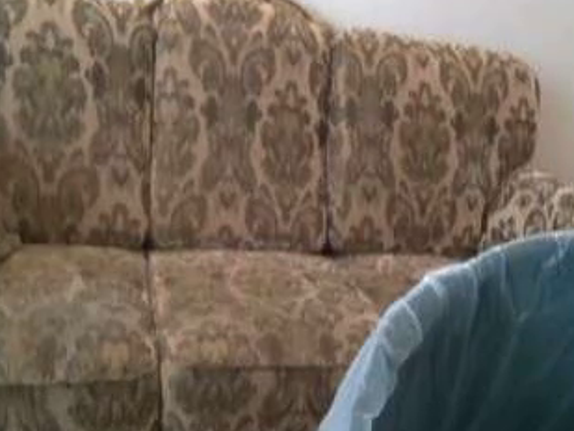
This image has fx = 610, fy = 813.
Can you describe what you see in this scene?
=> A sofa with an ornate brown and beige pattern stands against a pale wall. In the lower right foreground, a translucent bluish plastic liner is draped over a rounded rim, like that of a bin.
So how far is the white liner bag at (x=493, y=365) from the surface at (x=303, y=240)?
=> 153 centimeters
Say the depth of the surface at (x=307, y=186).
=> 184 centimeters
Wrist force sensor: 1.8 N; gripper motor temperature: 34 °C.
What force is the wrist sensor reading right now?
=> The wrist force sensor is reading 1.8 N.
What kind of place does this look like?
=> It looks like an indoor sitting area, such as a living room.
Relative to the camera, is the surface at (x=569, y=368) nearer than the surface at (x=573, y=106)?
=> yep
Check whether the surface at (x=51, y=251) lies at a greater depth than the white liner bag at (x=493, y=365).
=> yep
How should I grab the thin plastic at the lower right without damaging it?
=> Pinch the gathered edge gently and lift slowly, since thin plastic can tear if it is pulled hard.
